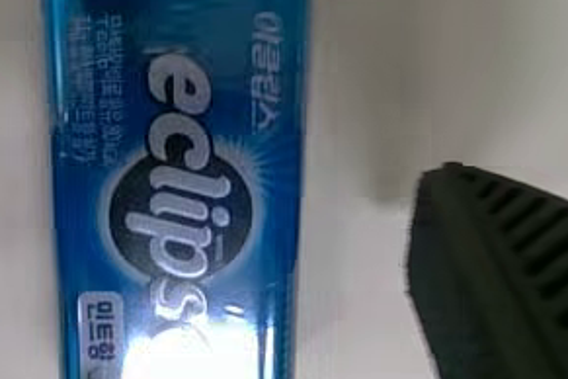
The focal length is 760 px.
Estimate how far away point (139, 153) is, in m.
0.108
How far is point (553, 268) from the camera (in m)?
0.091
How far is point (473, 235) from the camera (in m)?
0.100
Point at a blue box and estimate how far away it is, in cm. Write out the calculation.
Pixel: (176, 61)
Edges: (53, 209), (297, 209)
Apparent size = 297 - 53 = 244 px
Physical size ≈ 3.6 cm
Distance from the camera = focal length * physical size / apparent size = 760 * 3.6 / 244 = 11.2 cm
